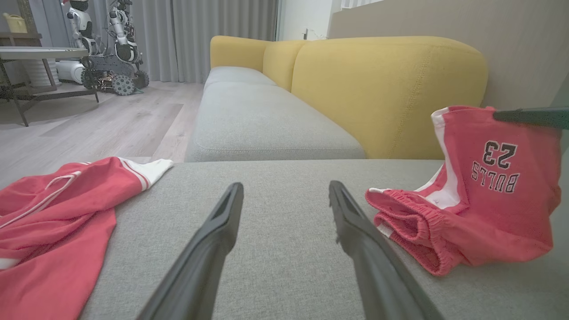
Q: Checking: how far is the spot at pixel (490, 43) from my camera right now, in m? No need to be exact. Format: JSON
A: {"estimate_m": 0.65}
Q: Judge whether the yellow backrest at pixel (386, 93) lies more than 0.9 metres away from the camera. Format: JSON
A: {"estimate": false}
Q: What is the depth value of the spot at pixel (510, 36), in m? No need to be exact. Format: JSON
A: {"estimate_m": 0.60}
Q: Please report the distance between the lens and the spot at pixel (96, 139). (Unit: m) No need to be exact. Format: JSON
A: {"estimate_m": 1.28}
